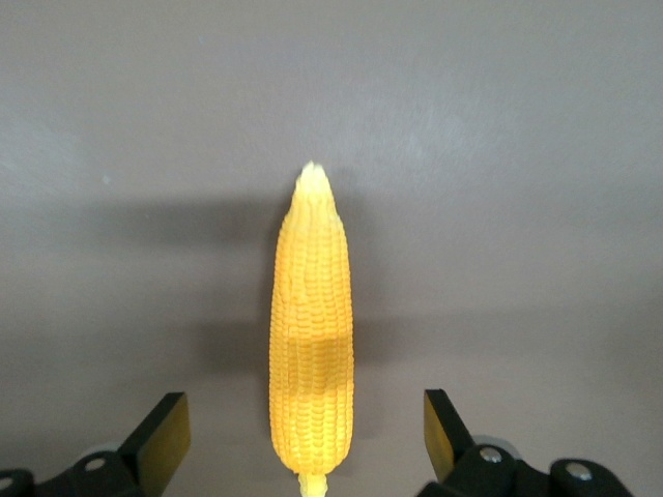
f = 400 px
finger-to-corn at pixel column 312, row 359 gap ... 1.9in.
